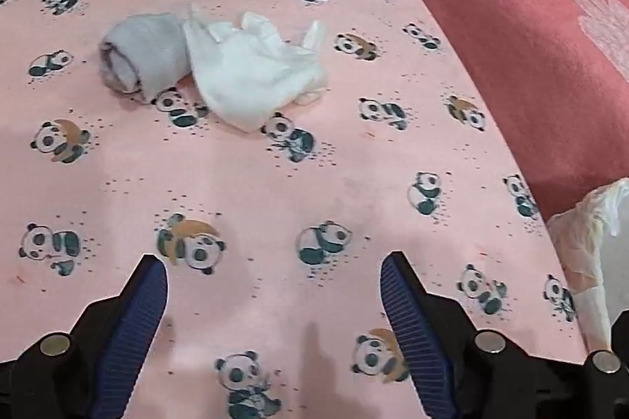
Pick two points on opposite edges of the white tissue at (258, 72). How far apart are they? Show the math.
Actual size ≈ 8.2 cm
Endpoints: (191, 66), (326, 80)
Size in the image = √((326 − 191)² + (80 − 66)²) = 136 px
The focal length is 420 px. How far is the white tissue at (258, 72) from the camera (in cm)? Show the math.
Distance = focal length × actual size ÷ size in the image = 420 × 8.2 ÷ 136 = 25.3 cm
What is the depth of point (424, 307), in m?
0.090
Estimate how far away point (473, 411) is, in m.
0.061
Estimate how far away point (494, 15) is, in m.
0.408
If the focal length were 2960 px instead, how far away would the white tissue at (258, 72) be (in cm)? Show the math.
Distance = focal length × actual size ÷ size in the image = 2960 × 8.2 ÷ 136 = 178.5 cm
